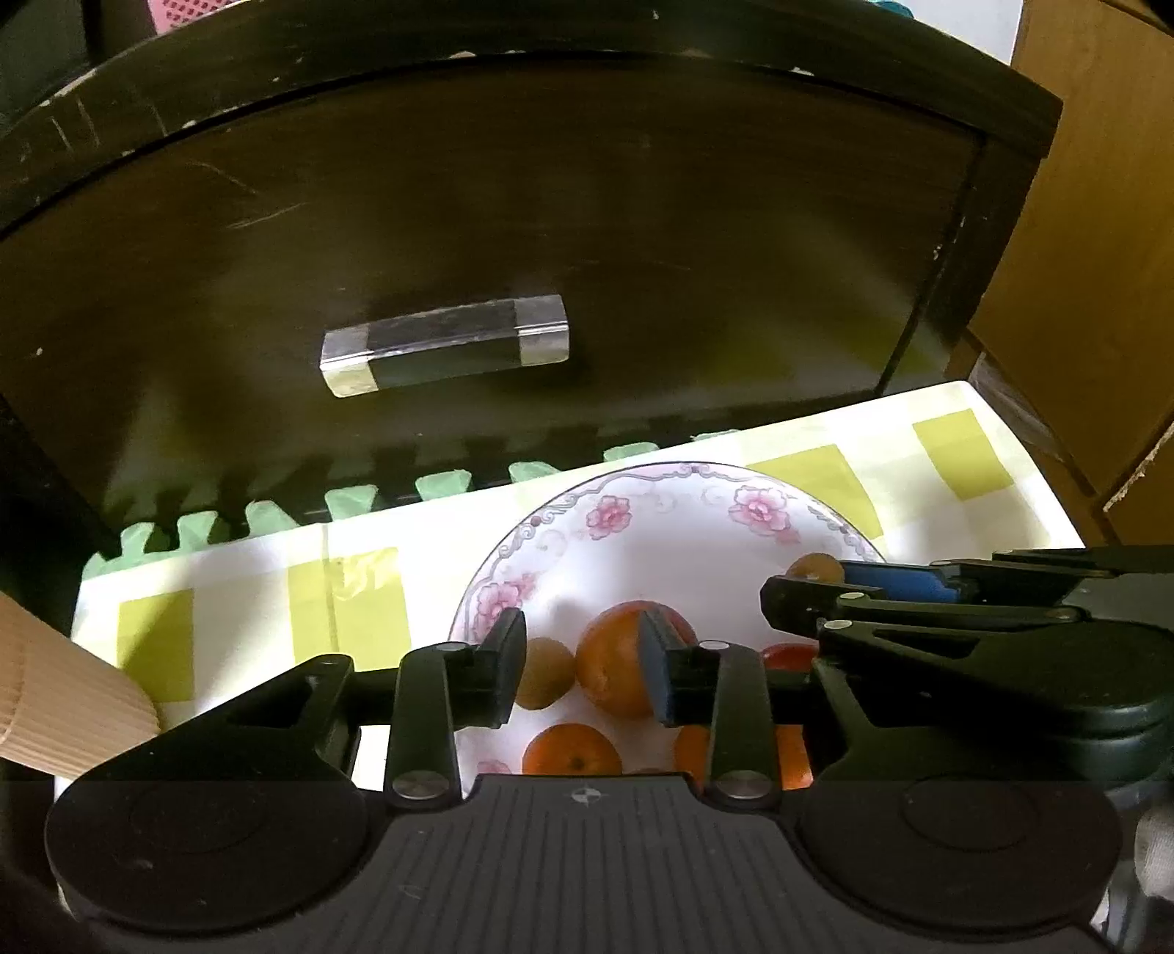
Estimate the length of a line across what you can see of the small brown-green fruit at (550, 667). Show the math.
Actual size ≈ 2.7 cm
Edge pixels: (541, 710), (556, 640)
Size in pixels = sqrt((556 - 541)^2 + (710 - 640)^2) = 72 px
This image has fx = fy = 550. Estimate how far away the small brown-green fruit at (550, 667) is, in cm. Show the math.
Distance from the camera = focal length * actual size / size in pixels = 550 * 2.7 / 72 = 20.6 cm
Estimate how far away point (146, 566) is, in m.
0.218
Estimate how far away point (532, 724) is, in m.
0.188
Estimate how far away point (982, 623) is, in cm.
9.4
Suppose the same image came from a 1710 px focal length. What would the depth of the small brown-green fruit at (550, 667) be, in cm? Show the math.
Distance from the camera = focal length * actual size / size in pixels = 1710 * 2.7 / 72 = 64.1 cm
